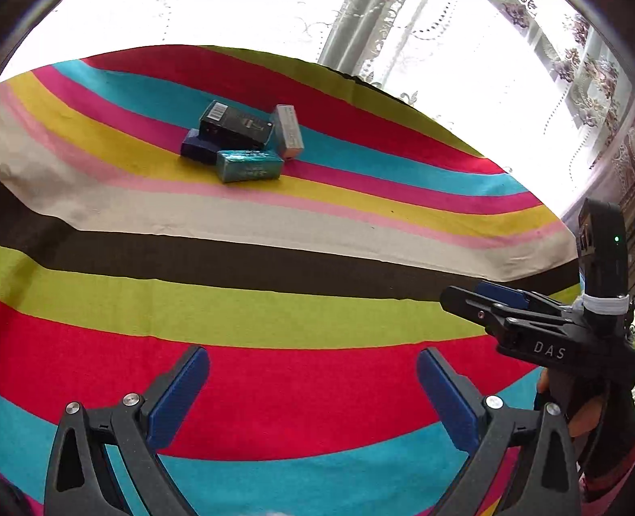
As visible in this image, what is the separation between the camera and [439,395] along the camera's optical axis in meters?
0.080

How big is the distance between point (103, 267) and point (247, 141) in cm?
19.8

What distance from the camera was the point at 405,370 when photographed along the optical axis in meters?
0.160

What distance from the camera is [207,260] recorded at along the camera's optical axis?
16.8cm

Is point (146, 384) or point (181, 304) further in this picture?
point (181, 304)

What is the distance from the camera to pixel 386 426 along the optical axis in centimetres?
12.6

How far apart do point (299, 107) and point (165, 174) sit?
0.211m

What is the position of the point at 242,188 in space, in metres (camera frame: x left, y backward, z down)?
(0.078, -0.244, -0.073)

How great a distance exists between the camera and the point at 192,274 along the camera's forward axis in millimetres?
156

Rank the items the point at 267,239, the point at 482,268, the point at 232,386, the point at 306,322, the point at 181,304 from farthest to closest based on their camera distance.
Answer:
1. the point at 482,268
2. the point at 267,239
3. the point at 306,322
4. the point at 181,304
5. the point at 232,386

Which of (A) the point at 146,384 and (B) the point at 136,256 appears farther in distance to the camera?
(B) the point at 136,256

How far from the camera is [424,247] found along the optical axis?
0.290 metres

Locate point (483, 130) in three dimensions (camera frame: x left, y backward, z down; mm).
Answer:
(-377, -418, -297)

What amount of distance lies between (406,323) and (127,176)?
0.299m

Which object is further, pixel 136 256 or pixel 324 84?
pixel 324 84

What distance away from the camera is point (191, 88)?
24.1 centimetres

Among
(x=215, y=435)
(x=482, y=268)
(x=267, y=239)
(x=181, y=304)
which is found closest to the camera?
(x=215, y=435)

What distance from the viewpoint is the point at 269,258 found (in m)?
0.190

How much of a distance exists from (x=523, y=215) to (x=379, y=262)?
1.193 ft

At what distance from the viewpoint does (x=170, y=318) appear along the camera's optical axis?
129 millimetres

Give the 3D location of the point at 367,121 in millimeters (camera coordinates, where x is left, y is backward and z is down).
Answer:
(-82, -360, -225)

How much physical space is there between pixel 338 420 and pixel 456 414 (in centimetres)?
7.9
